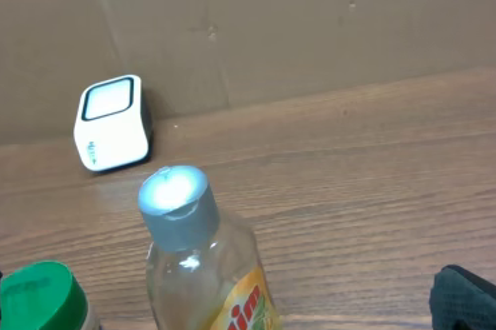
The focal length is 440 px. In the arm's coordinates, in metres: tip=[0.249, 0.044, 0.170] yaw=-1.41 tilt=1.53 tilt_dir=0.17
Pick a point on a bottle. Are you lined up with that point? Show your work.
Bottle: pixel (218, 321)
Going straight down, the gripper lands: below the image
Error right in the image ≈ -0.025 m
Error up in the image ≈ 0.062 m
Image right, in the arm's axes = (cos(yaw), sin(yaw)) = (cos(-1.41), sin(-1.41)) = (0.160, -0.987)
Image up, in the arm's axes = (-sin(yaw), cos(yaw)) = (0.987, 0.160)
Move = error right * image right + error up * image up = -0.025 * (0.160, -0.987) + 0.062 * (0.987, 0.160) = (0.057, 0.035) m
Goal = tip + move = (0.249, 0.044) + (0.057, 0.035) = (0.306, 0.079) m
Length of the move = sqrt(0.057^2 + 0.035^2) = 0.067 m
Lined up (within 0.02 m)? 0.067 >= 0.02, so no
